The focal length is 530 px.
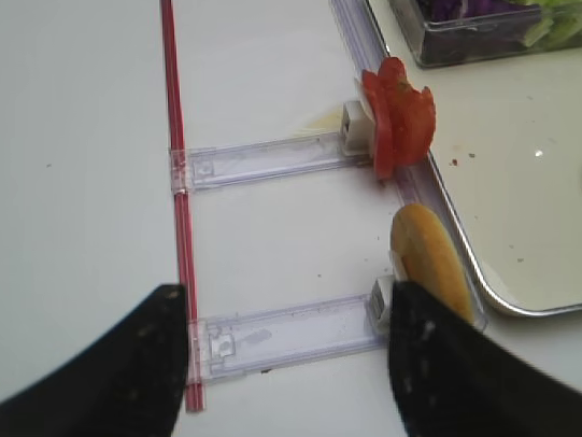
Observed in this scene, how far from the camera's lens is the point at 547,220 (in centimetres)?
37.6

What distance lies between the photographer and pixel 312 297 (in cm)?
35.1

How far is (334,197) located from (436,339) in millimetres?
303

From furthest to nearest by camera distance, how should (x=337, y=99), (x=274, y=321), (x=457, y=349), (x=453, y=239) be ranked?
(x=337, y=99) → (x=453, y=239) → (x=274, y=321) → (x=457, y=349)

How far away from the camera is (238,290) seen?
35.4 centimetres

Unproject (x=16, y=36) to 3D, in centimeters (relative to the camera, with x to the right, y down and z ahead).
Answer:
(-25.7, -17.1, 48.9)

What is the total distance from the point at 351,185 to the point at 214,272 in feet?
0.396

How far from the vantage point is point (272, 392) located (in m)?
0.321

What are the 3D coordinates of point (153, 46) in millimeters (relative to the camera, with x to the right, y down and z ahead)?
(-126, -157, 478)

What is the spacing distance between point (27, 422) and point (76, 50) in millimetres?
477

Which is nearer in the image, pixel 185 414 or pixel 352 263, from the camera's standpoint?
pixel 185 414

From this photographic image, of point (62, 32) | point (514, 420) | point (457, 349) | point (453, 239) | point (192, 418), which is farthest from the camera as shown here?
point (62, 32)

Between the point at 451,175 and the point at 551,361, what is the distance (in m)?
0.142

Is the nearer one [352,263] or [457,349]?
[457,349]

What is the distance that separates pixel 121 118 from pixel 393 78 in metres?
0.222

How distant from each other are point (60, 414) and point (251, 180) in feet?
1.103

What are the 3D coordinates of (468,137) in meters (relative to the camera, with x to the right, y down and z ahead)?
(0.139, -0.064, 0.414)

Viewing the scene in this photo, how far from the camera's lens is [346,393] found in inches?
12.59

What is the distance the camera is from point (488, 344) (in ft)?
0.291

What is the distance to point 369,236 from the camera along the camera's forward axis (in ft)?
1.226

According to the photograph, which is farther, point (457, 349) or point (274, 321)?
point (274, 321)

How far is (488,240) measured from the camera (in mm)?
369

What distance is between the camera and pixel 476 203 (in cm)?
38.4
